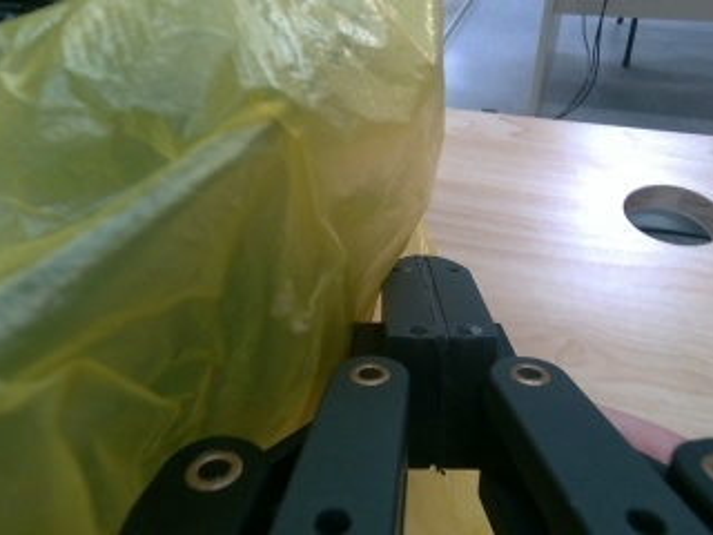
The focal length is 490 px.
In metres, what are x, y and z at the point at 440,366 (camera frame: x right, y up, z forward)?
(0.014, -0.017, 0.081)

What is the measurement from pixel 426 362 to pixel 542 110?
5.401ft

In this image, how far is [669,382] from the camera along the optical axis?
0.186 m

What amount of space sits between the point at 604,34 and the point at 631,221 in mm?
2032

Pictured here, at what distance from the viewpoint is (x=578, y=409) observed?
6.2 cm

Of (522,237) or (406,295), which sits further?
(522,237)

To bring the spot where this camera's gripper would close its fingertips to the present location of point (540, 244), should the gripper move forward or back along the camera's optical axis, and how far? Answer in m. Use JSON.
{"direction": "forward", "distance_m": 0.135}

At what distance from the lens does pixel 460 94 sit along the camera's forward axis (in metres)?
1.681

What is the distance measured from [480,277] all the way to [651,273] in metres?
0.082

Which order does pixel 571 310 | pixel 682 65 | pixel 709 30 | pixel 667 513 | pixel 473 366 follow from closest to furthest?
1. pixel 667 513
2. pixel 473 366
3. pixel 571 310
4. pixel 682 65
5. pixel 709 30

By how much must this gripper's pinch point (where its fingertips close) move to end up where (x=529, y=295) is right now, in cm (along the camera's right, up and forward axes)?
(6.7, -0.7, 11.3)

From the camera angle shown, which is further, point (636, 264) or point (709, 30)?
point (709, 30)

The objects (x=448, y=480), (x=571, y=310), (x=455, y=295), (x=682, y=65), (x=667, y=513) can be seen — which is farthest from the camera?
(x=682, y=65)

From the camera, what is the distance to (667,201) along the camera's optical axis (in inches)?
10.27

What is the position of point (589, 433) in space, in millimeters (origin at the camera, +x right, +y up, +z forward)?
(28, -20, 57)

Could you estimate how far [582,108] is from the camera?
153.2cm

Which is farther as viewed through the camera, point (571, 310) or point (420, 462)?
point (571, 310)

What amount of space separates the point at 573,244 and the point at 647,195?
65 millimetres

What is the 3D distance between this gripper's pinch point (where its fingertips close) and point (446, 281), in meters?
0.007

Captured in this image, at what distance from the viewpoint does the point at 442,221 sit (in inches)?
10.50

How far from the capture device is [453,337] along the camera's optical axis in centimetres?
8.1

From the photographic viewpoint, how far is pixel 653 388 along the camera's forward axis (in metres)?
0.185

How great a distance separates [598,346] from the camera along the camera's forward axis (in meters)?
0.201

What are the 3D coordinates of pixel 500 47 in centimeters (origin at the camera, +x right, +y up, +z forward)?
(57.7, 88.1, 190.5)

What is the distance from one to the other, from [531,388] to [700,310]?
0.189 meters

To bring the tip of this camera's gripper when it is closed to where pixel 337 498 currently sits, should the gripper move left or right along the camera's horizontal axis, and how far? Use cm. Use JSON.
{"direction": "left", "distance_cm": 1.7}

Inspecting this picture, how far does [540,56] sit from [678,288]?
142.0cm
